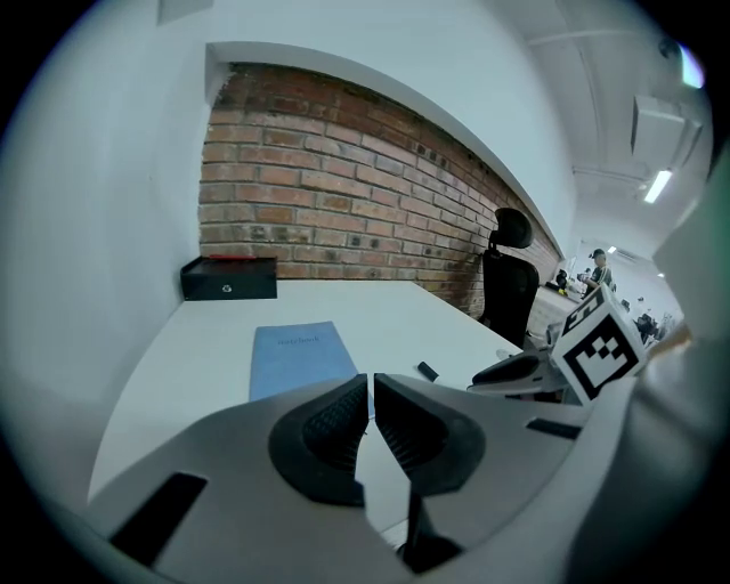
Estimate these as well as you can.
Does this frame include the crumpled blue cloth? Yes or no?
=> no
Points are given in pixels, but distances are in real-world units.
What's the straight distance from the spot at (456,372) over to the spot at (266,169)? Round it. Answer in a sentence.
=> The estimated distance from the spot at (266,169) to the spot at (456,372) is 0.69 meters.
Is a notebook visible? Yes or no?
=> yes
